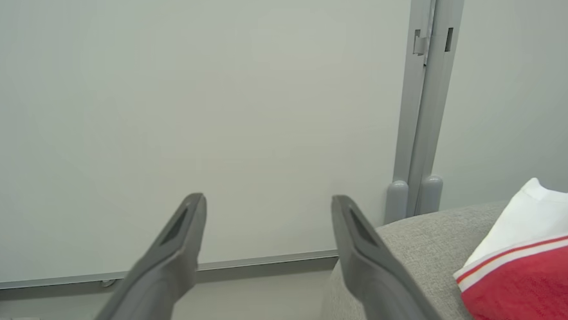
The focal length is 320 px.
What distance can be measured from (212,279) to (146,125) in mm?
397

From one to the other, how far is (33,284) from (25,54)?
1.681 feet

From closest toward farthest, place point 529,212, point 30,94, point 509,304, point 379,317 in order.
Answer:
point 379,317 → point 509,304 → point 529,212 → point 30,94

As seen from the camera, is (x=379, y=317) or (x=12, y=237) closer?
(x=379, y=317)

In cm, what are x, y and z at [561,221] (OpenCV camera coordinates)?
(20.4, 4.5, 23.9)

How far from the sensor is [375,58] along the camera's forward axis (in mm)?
514

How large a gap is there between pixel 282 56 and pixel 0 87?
1.481 ft

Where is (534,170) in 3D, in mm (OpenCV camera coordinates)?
(481, 22, 634)

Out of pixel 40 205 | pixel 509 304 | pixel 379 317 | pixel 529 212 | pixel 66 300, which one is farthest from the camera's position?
pixel 66 300

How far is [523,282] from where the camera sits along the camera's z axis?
0.19 m

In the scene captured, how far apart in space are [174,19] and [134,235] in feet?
1.36

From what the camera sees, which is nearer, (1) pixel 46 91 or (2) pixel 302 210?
(1) pixel 46 91

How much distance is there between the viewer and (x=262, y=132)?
0.55m

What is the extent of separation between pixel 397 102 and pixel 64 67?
1.759ft

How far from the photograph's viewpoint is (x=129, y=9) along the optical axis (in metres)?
0.44

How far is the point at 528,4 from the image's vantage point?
1.646 feet

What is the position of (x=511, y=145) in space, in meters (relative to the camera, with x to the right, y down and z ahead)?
(0.414, -0.026, 0.605)

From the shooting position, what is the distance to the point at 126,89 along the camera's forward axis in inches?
19.16

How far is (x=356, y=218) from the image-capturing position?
0.320ft

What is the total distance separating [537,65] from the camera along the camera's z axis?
1.782 ft

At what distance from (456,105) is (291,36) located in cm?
30.5

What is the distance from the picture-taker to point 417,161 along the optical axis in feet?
1.97
